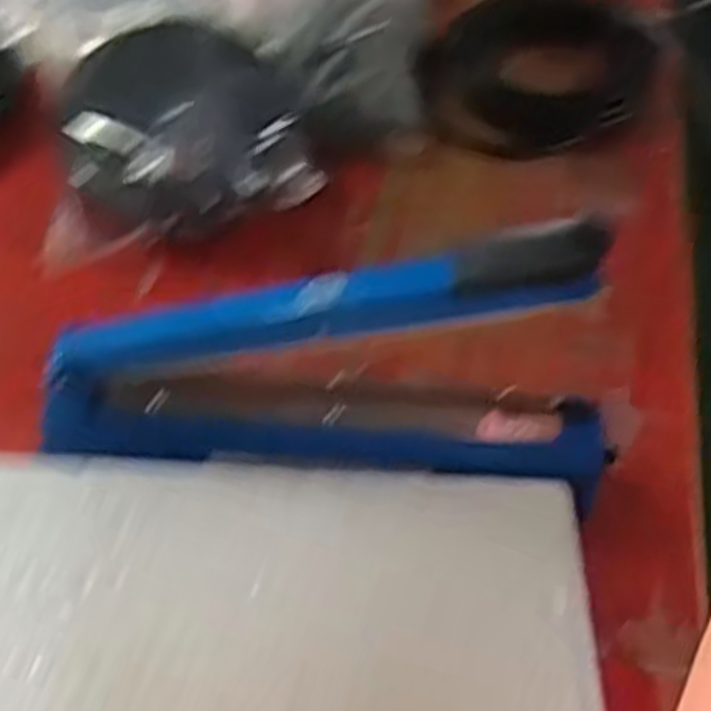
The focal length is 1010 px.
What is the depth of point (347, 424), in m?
0.638
